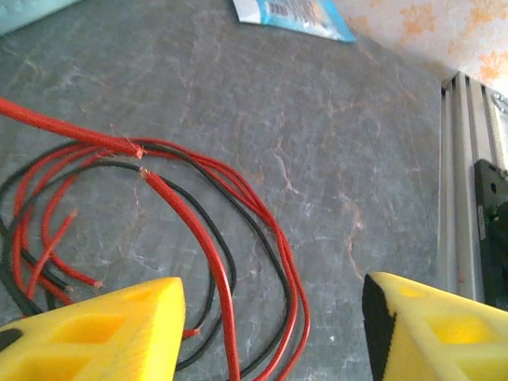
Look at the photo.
- How far do I need to slide sideways to line up with the blue-white packet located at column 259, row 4, in mm? Roughly is fine. Count right as positive.
= -18
- Along the approach vector, what's the offset from the TCP to the blue-white packet, in mm? Roughly is fine.
= 401
